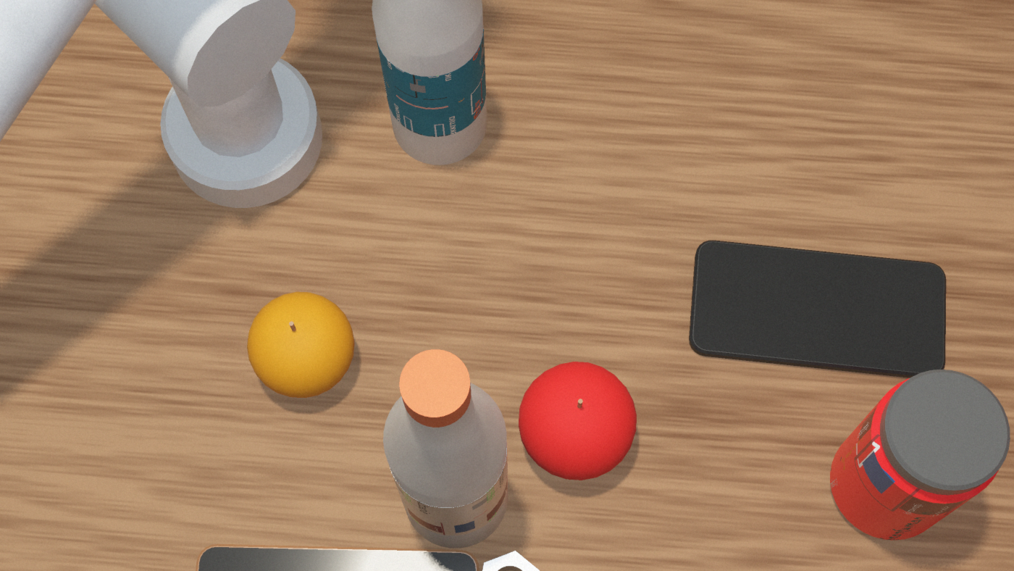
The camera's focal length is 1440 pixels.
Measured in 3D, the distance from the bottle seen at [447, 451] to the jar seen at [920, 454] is 23.4 cm.
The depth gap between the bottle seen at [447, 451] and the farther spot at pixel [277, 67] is 22.7 cm.
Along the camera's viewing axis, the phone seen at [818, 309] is 85.9 cm out.
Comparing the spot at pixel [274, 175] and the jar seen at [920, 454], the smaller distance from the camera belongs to the jar seen at [920, 454].
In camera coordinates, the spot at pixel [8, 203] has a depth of 89.5 cm.
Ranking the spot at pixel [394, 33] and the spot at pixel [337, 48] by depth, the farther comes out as the spot at pixel [337, 48].
